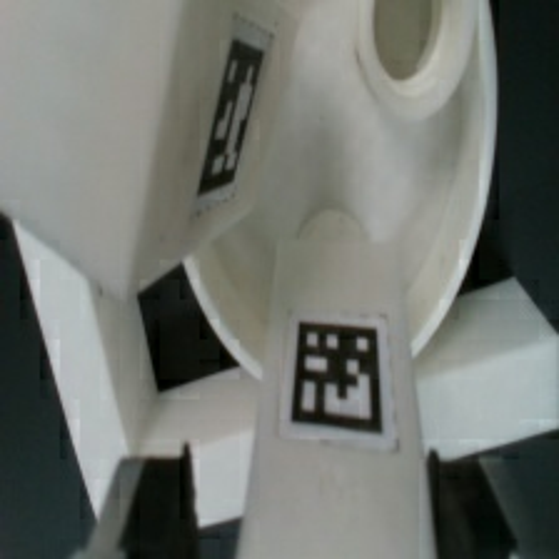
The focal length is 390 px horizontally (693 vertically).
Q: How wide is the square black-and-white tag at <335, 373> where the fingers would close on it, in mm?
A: 25 millimeters
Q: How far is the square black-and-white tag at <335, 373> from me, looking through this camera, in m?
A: 0.096 meters
